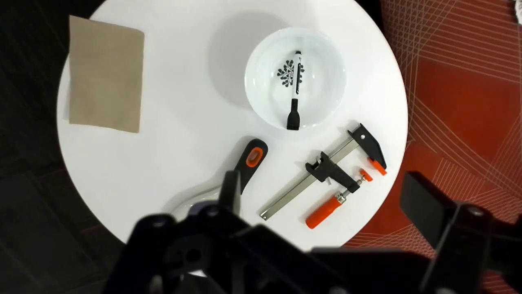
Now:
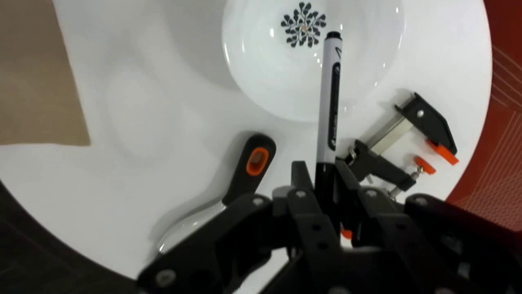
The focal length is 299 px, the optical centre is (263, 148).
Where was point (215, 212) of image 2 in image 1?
[216, 196]
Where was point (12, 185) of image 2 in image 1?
[72, 157]
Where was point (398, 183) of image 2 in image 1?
[348, 187]
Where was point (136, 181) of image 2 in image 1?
[163, 164]
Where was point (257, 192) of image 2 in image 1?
[248, 183]
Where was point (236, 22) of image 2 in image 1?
[253, 65]
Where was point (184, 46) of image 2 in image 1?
[217, 75]
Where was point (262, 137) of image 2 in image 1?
[259, 141]
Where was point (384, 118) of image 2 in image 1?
[341, 139]
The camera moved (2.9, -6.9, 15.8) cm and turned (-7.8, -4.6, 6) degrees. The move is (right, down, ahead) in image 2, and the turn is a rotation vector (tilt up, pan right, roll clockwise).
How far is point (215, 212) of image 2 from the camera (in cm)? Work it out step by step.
Match in image 1: (216, 196)
Lens distortion: small
Without the rotation = (216, 196) rotated by (7.8, 4.6, -6) degrees = (244, 158)
Shift in y = 158 - 212 = -54 px
Pixels from centre = 158 - 148 = 10 px
Depth = (focal length × move down - pixels from centre × move ahead) / shift = (299 × (-6.9) - 10 × 15.8) / (-54) = (-2063.1 - 158) / (-54) = -2221.1 / (-54) = 41.1 cm
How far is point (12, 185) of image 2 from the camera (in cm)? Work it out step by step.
Match in image 1: (72, 157)
Lens distortion: small
Without the rotation = (72, 157) rotated by (7.8, 4.6, -6) degrees = (104, 135)
Shift in x = 104 - 12 = 92 px
Pixels from centre = 104 - 263 = -159 px
Depth = (focal length × move right - pixels from centre × move ahead) / shift = (299 × 2.9 - (-159) × 15.8) / 92 = (867.1 - (-2512.2)) / 92 = 3379.3 / 92 = 36.7 cm
